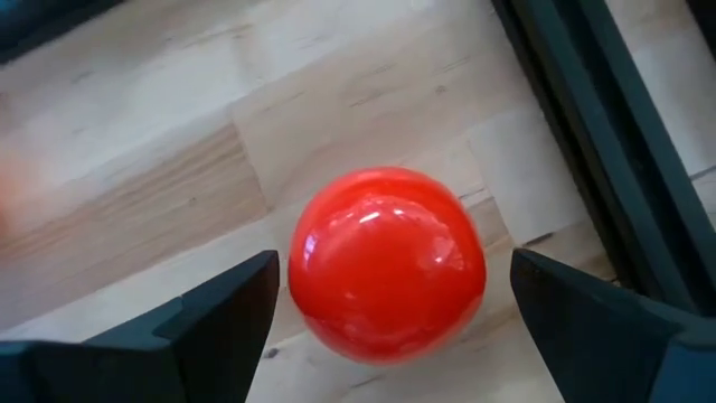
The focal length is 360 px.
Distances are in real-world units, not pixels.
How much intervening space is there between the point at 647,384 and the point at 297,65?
0.426 ft

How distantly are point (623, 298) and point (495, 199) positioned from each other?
0.056 m

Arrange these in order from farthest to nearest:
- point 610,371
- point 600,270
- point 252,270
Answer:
point 600,270
point 252,270
point 610,371

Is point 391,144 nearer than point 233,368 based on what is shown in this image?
No

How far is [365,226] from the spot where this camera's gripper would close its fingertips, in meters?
0.024

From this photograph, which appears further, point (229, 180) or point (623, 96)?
point (229, 180)

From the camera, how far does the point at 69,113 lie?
14.2 cm

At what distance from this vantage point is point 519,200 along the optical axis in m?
0.123

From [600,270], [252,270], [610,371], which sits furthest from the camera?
[600,270]

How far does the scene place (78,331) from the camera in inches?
5.58

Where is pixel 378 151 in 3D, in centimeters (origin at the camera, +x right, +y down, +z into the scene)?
(0.5, -1.9, 12.9)

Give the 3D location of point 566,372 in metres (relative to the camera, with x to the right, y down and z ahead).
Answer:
(0.046, 0.038, 0.082)

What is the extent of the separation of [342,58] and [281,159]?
4.2 centimetres

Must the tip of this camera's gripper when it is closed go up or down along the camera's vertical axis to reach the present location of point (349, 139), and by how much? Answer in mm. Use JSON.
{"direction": "up", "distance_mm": 42}

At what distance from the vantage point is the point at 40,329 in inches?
5.66

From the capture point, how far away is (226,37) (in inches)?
5.31

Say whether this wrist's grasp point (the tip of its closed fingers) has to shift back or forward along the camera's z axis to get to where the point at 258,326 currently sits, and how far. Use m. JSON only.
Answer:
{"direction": "back", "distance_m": 0.018}

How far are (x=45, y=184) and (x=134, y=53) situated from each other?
0.209ft

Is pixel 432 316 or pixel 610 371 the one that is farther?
pixel 432 316

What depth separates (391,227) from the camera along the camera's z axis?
9.1cm

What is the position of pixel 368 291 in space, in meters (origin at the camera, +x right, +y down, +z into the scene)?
(0.001, 0.022, 0.091)

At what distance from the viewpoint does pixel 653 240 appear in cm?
10.4

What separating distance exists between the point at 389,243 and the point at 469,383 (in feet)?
0.226

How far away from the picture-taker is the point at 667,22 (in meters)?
0.116

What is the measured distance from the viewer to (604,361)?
70mm

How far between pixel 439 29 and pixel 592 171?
2.71 inches

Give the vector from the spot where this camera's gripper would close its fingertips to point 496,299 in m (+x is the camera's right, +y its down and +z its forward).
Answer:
(0.035, 0.014, 0.015)
